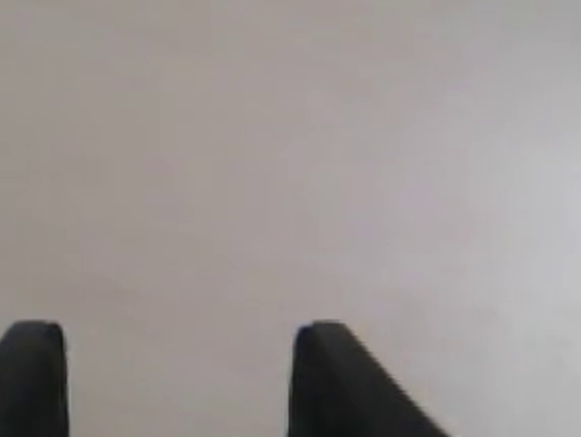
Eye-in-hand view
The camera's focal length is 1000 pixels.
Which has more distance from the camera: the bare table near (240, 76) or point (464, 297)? Point (464, 297), by depth.
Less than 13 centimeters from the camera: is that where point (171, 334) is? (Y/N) N.
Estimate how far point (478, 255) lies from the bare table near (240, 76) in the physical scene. Approximately 7.8 centimeters.
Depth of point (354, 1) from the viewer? 22.3 centimeters.
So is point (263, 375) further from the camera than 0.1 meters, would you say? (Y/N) Y.
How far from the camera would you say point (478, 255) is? Somewhere near 25.3 centimeters.
